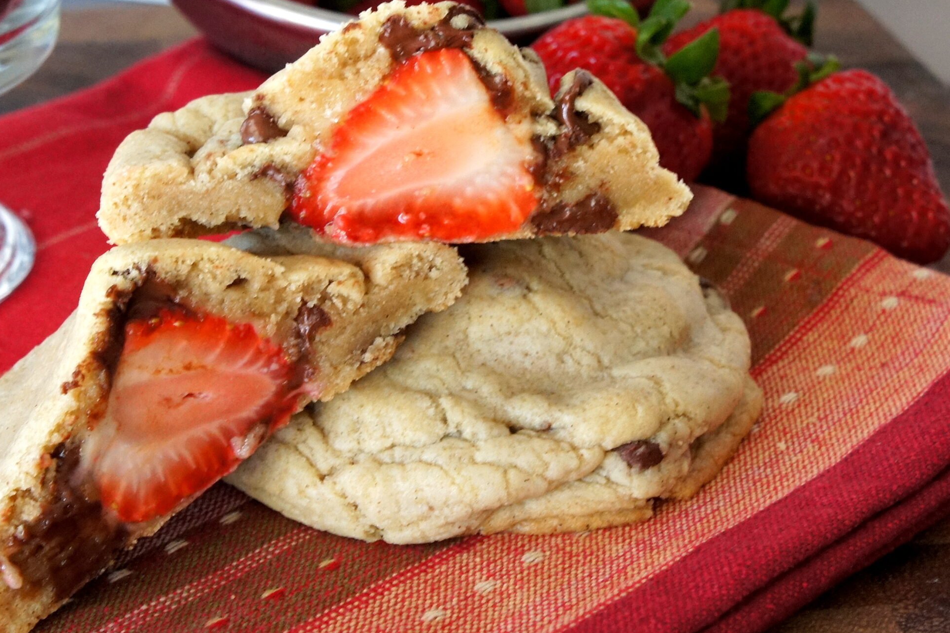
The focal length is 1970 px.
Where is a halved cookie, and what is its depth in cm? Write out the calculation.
Pixel: (395, 147)
Endpoints: (113, 157), (647, 137)
Size in pixels = sqrt((647 - 113)^2 + (157 - 137)^2) = 534 px
Physical size ≈ 7.4 cm
Depth = focal length * physical size / size in pixels = 1970 * 7.4 / 534 = 27.3 cm
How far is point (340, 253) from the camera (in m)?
0.278
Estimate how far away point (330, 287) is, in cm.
26.9
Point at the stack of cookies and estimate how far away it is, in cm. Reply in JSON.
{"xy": [351, 323], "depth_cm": 27.4}
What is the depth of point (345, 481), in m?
0.275
